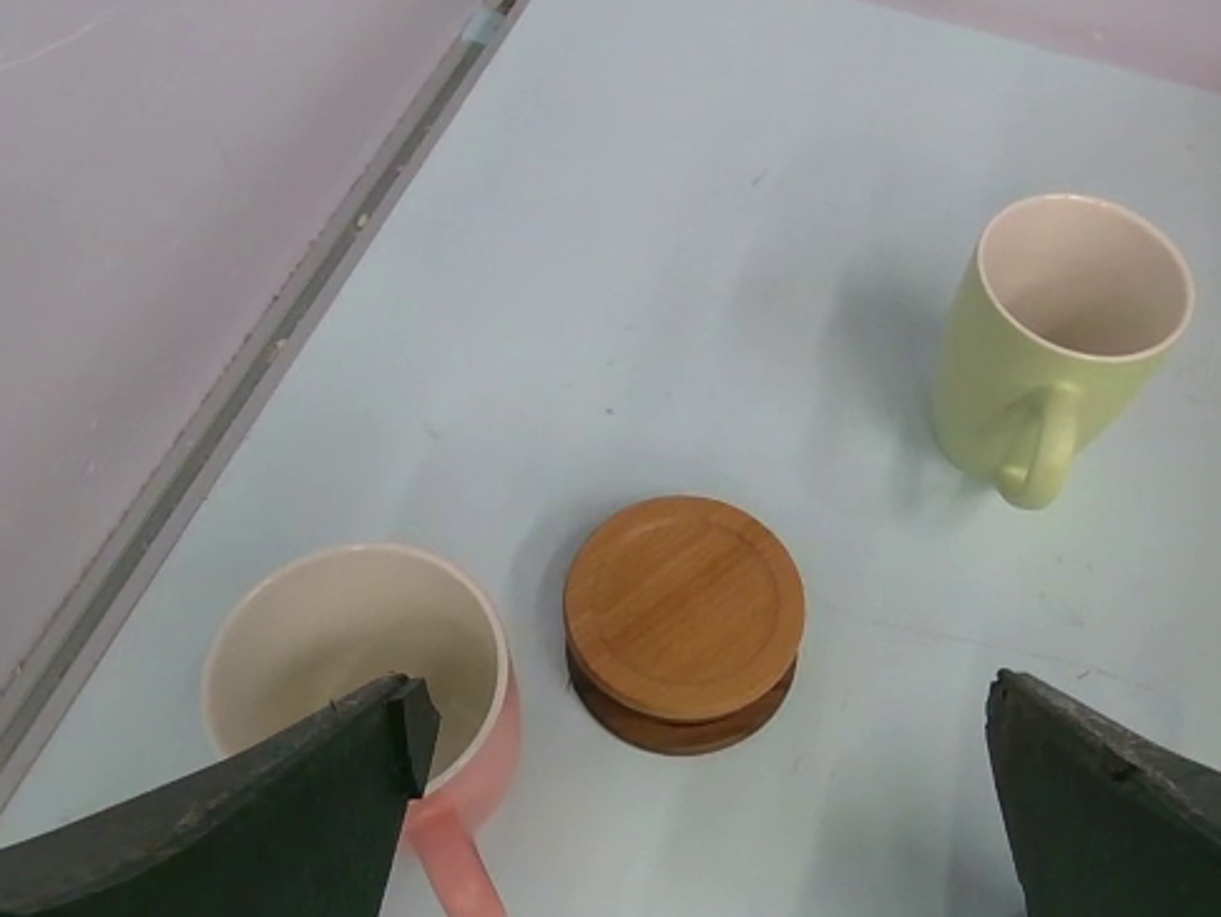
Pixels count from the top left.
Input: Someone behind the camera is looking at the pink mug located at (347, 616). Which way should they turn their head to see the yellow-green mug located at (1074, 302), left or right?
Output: Right.
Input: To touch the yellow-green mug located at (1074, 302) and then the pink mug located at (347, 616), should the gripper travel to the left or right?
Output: Left.
